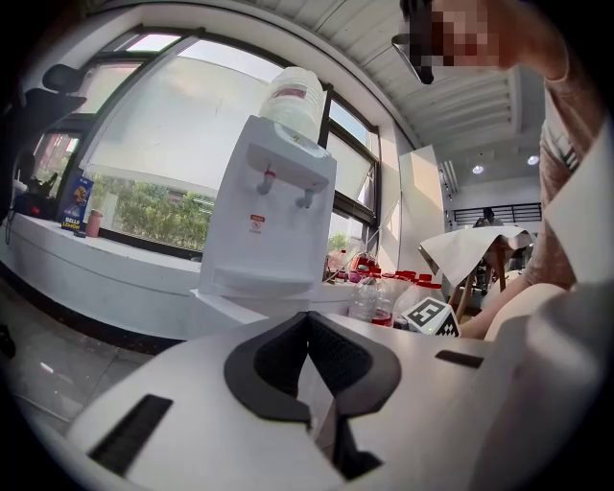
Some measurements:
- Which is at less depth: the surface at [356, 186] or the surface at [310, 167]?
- The surface at [310, 167]
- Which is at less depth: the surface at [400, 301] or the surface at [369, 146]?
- The surface at [400, 301]
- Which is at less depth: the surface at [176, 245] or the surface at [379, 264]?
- The surface at [176, 245]
